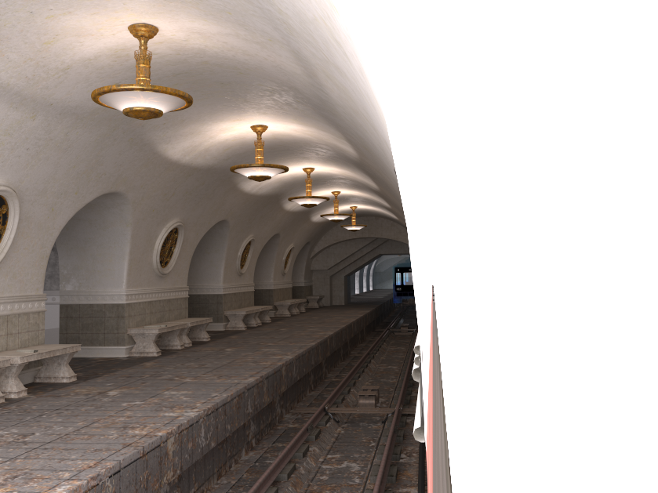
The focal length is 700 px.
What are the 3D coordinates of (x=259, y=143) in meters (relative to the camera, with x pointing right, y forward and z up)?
(-1.19, 11.86, 1.77)

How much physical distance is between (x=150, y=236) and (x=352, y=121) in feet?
22.3

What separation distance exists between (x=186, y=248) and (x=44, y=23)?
9.30 meters

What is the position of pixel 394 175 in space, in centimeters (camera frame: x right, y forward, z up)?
(81, 850, 87)

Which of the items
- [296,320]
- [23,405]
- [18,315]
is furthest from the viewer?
[296,320]

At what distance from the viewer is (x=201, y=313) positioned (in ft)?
61.9

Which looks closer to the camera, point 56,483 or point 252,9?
point 56,483

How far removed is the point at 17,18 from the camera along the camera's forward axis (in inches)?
253

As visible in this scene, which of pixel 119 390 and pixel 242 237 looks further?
pixel 242 237

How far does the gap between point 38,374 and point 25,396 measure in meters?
1.21

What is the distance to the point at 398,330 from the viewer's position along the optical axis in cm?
2950

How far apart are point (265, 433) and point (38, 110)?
18.9 ft

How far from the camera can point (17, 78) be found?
741 centimetres

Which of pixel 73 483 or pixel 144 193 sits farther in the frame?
pixel 144 193

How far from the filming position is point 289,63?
7179 mm

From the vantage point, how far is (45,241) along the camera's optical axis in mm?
10048

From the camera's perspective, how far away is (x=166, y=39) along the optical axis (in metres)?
7.51

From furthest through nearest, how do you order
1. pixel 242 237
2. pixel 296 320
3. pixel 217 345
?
pixel 296 320, pixel 242 237, pixel 217 345

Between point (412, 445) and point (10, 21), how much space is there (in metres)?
7.39

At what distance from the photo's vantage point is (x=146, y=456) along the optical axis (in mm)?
6057

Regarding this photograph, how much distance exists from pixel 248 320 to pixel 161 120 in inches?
415

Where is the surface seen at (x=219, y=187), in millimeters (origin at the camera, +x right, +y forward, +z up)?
(-2396, 15290, 1295)

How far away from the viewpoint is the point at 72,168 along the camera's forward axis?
9.82m
